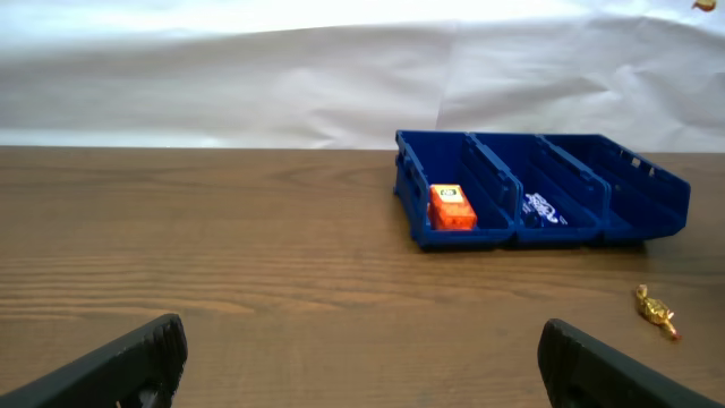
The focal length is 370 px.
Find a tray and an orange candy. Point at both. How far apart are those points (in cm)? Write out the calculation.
Tray: at (566, 236), depth ≈ 39.8 cm
Orange candy: at (452, 206), depth ≈ 39.8 cm
Gap across the image ≈ 12.9 cm
Depth gap = 39.8 − 39.8 = 0.0 cm
Distance = √(gap across the image² + depth gap²) = √(12.9² + 0.0²) = 12.9 cm
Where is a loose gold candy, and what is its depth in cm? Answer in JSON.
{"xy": [656, 311], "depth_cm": 32.9}
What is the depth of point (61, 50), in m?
0.512
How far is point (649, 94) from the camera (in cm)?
62.5
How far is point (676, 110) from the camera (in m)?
0.649
